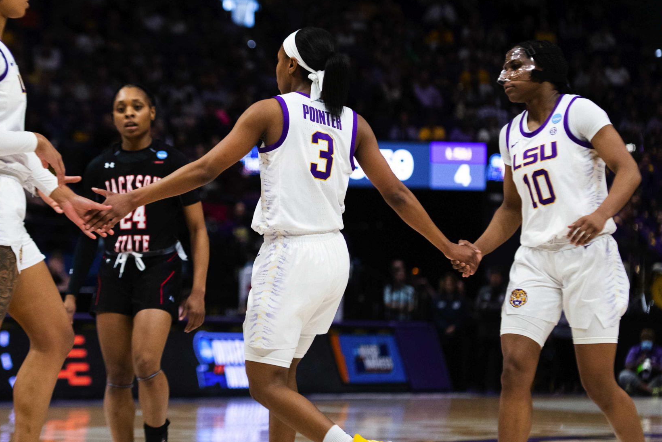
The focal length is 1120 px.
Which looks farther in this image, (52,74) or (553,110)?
(52,74)

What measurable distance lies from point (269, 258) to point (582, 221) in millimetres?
1448

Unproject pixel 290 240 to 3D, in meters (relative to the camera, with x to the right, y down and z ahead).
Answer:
(-0.18, 0.08, 4.89)

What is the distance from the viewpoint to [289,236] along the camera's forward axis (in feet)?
16.1

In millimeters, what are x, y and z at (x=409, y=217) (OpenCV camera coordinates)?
(362, -15, 5223)

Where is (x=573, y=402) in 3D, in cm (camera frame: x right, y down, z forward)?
(347, 259, 1641)

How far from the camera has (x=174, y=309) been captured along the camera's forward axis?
19.9 feet

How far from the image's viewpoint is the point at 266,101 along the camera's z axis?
4.99 m

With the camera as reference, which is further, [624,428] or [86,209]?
[624,428]

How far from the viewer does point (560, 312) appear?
545cm

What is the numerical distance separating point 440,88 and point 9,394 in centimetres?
1357

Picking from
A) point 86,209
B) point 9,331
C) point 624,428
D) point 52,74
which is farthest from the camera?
point 52,74

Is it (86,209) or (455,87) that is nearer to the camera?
(86,209)

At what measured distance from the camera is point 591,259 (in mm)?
5429

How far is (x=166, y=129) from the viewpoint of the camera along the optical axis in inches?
822

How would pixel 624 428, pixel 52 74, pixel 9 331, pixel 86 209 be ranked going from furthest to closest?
pixel 52 74
pixel 9 331
pixel 624 428
pixel 86 209

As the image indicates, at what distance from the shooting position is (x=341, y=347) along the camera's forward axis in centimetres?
1676

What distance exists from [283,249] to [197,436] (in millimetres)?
4988

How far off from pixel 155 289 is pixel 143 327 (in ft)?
0.70

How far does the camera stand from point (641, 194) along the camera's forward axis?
19.9m

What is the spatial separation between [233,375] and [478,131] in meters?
8.35

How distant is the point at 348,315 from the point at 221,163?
47.4 feet

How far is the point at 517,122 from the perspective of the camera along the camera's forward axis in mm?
5811
